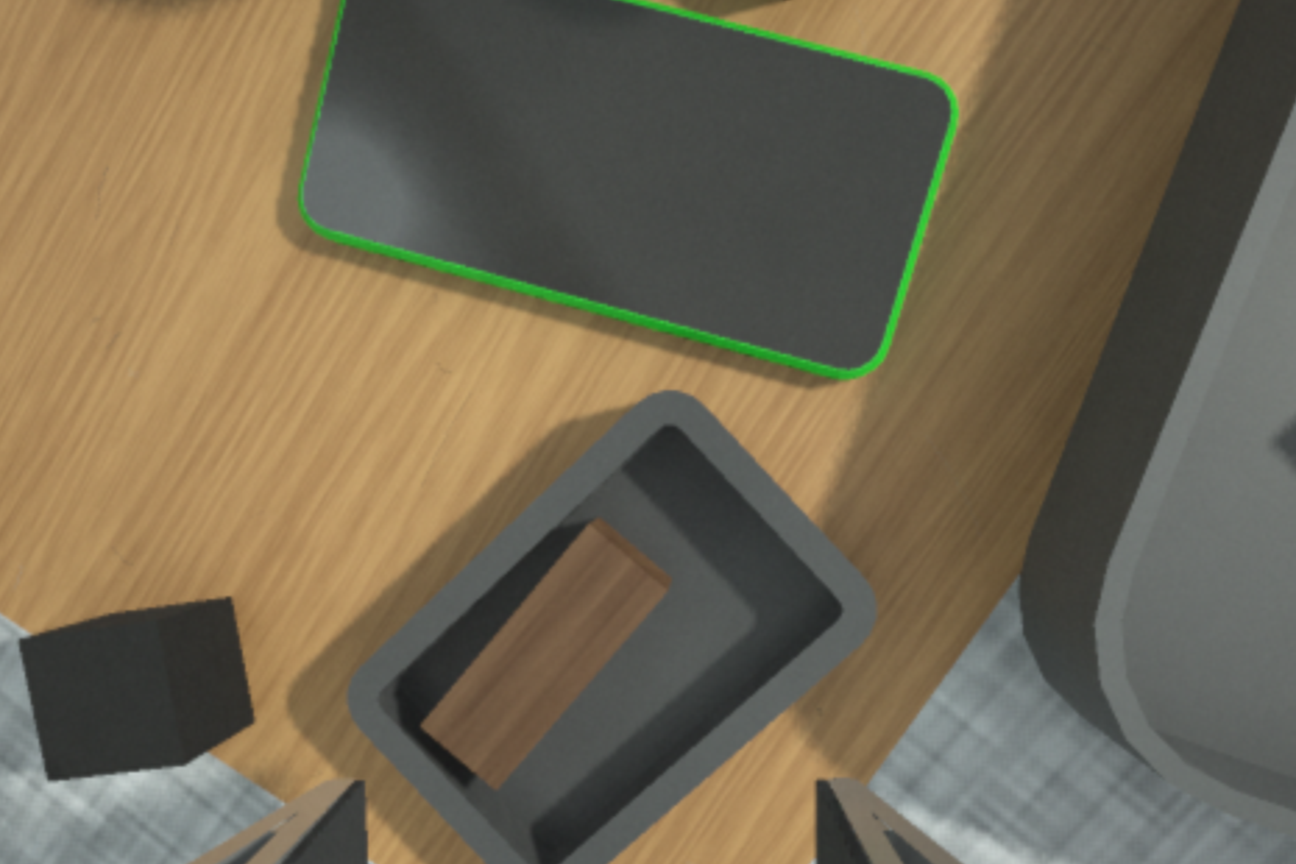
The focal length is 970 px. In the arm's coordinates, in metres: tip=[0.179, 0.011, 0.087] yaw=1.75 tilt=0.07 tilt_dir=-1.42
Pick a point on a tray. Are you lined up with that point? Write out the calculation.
Tray: at (670, 673)
Going straight down, the gripper lands at: (645, 666)
Error right in the image: about 0.006 m
Error up in the image: about -0.002 m
Image right, in the arm's axes = (cos(yaw), sin(yaw)) = (cos(1.75), sin(1.75)) = (-0.178, 0.984)
Image up, in the arm's axes = (-sin(yaw), cos(yaw)) = (-0.984, -0.178)
Move = error right * image right + error up * image up = 0.006 * (-0.178, 0.984) + (-0.002) * (-0.984, -0.178) = (0.001, 0.006) m
Target = tip + move = (0.179, 0.011) + (0.001, 0.006) = (0.180, 0.017) m
Length of the move = sqrt(0.001^2 + 0.006^2) = 0.006 m
Lined up (within 0.02 m)? 0.006 < 0.02, so yes
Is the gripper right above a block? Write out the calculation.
Block: at (547, 653)
Going straight down, the gripper lands at: (645, 666)
Error right in the image: about -0.021 m
Error up in the image: about 0.008 m
Image right, in the arm's axes = (cos(yaw), sin(yaw)) = (cos(1.75), sin(1.75)) = (-0.178, 0.984)
Image up, in the arm's axes = (-sin(yaw), cos(yaw)) = (-0.984, -0.178)
Move = error right * image right + error up * image up = -0.021 * (-0.178, 0.984) + 0.008 * (-0.984, -0.178) = (-0.004, -0.022) m
Target = tip + move = (0.179, 0.011) + (-0.004, -0.022) = (0.175, -0.011) m
Length of the move = sqrt((-0.004)^2 + (-0.022)^2) = 0.022 m
Lined up (within 0.02 m)? 0.022 >= 0.02, so no
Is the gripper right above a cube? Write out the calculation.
Cube: at (137, 689)
Going straight down, the gripper lands at: (645, 666)
Error right in the image: about -0.115 m
Error up in the image: about 0.001 m
Image right, in the arm's axes = (cos(yaw), sin(yaw)) = (cos(1.75), sin(1.75)) = (-0.178, 0.984)
Image up, in the arm's axes = (-sin(yaw), cos(yaw)) = (-0.984, -0.178)
Move = error right * image right + error up * image up = -0.115 * (-0.178, 0.984) + 0.001 * (-0.984, -0.178) = (0.019, -0.113) m
Target = tip + move = (0.179, 0.011) + (0.019, -0.113) = (0.198, -0.102) m
Length of the move = sqrt(0.019^2 + (-0.113)^2) = 0.115 m
Lined up (within 0.02 m)? 0.115 >= 0.02, so no
